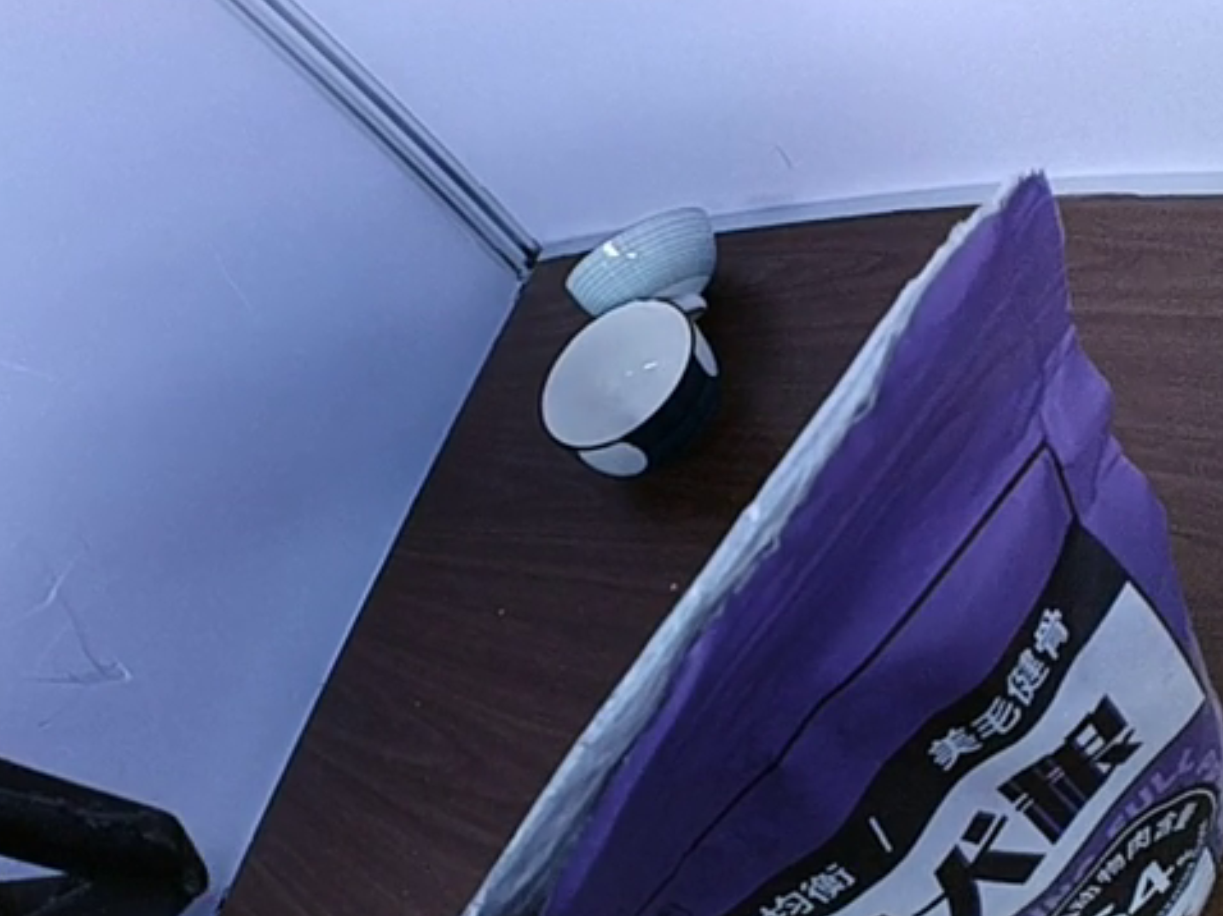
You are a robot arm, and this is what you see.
the black-and-white bowl at (630, 392) width (real): 102 mm.
foreground pick, the black-and-white bowl at (630, 392) vs the bag at (868, 860): The bag.
